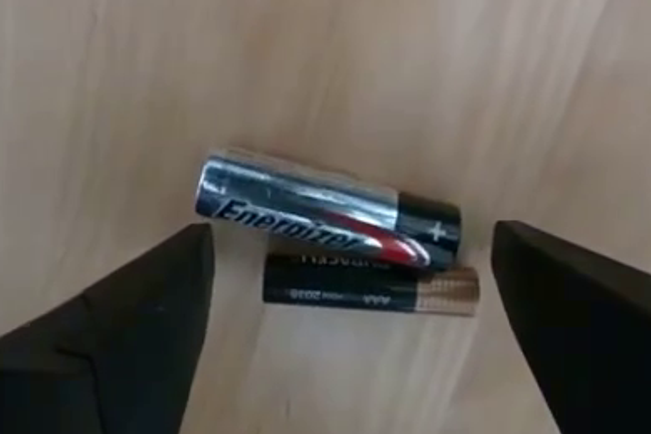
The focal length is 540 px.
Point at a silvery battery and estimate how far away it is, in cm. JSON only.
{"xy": [261, 191], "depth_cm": 9.0}
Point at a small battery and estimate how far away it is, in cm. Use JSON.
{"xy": [328, 281], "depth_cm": 9.8}
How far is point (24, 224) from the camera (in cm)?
10.2
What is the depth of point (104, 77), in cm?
9.5
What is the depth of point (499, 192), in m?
0.099
